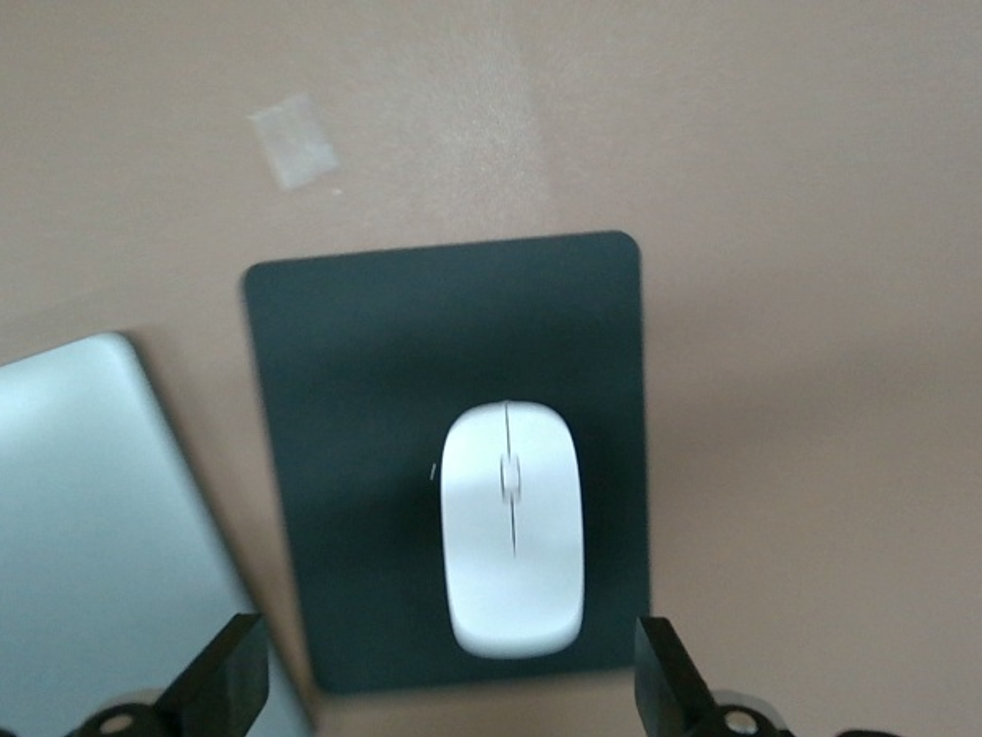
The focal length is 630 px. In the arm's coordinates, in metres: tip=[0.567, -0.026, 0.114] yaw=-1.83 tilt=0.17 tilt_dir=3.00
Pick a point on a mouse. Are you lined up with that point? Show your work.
Mouse: at (511, 484)
Going straight down, the gripper lands at: (462, 486)
Gap right in the image ≈ 0.019 m
Gap up in the image ≈ 0.001 m
Image right, in the arm's axes = (cos(yaw), sin(yaw)) = (cos(-1.83), sin(-1.83)) = (-0.256, -0.967)
Image up, in the arm's axes = (-sin(yaw), cos(yaw)) = (0.967, -0.256)
Move = gap right × image right + gap up × image up = 0.019 × (-0.256, -0.967) + 0.001 × (0.967, -0.256) = (-0.004, -0.019) m
Goal = tip + move = (0.567, -0.026) + (-0.004, -0.019) = (0.563, -0.045) m
Distance to move = √((-0.004)² + (-0.019)²) = 0.019 m
Lined up (within 0.02 m)? 0.019 < 0.02, so yes
